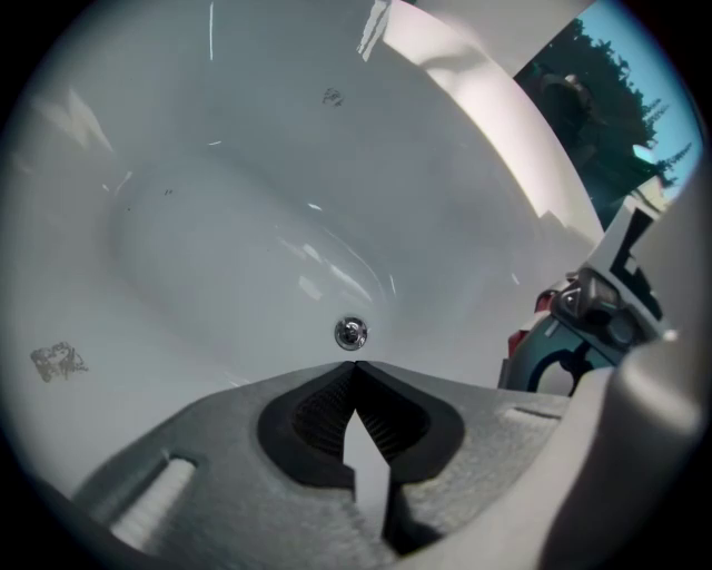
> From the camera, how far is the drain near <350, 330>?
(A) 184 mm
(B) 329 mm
B
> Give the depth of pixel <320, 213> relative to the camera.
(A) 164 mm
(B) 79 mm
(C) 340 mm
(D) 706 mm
C
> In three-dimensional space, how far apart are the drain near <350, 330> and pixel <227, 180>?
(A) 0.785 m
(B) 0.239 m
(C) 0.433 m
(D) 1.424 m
C
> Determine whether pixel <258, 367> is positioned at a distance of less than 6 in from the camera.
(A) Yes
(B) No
B
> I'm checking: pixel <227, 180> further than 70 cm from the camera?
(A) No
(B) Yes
A
